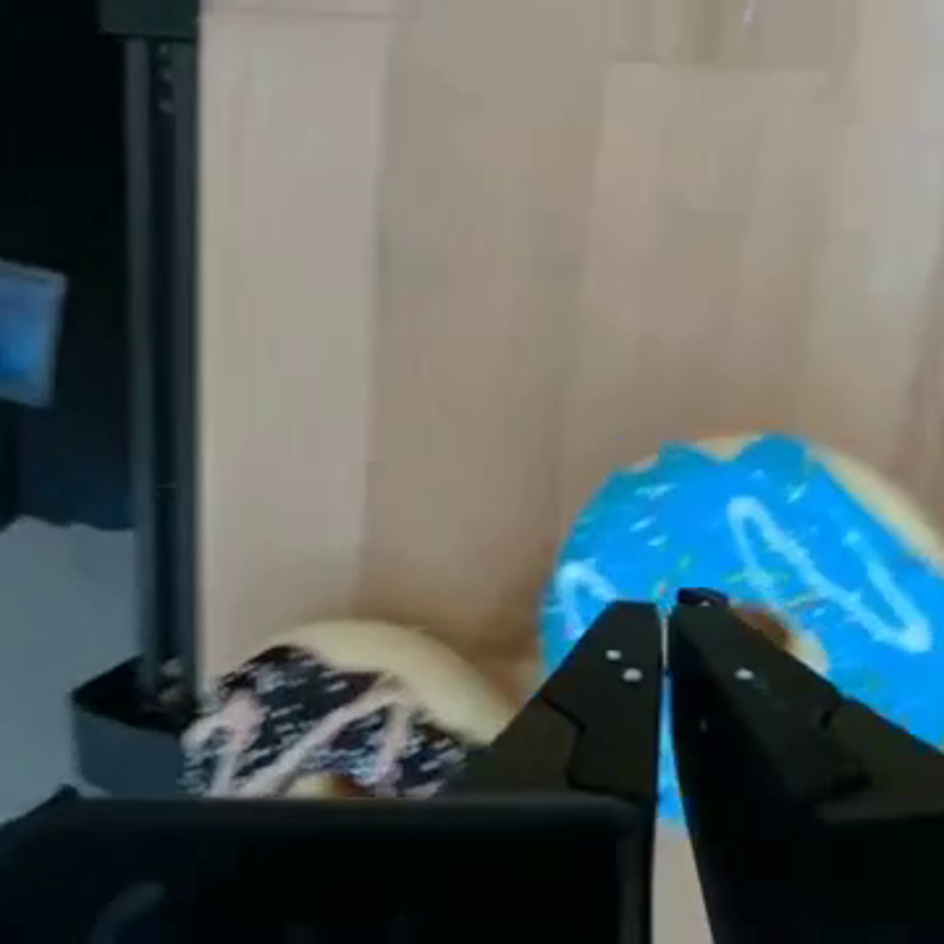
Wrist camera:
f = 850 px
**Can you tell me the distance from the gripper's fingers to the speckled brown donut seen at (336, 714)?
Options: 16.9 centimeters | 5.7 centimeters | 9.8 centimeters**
9.8 centimeters

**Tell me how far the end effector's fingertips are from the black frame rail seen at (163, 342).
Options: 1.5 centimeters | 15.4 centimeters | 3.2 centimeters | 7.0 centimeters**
15.4 centimeters

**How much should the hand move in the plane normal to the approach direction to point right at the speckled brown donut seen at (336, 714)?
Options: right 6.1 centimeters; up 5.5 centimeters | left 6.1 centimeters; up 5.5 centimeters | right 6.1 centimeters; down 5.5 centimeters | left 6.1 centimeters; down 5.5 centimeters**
left 6.1 centimeters; down 5.5 centimeters

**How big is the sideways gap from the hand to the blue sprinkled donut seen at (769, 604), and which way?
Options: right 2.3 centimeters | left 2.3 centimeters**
right 2.3 centimeters

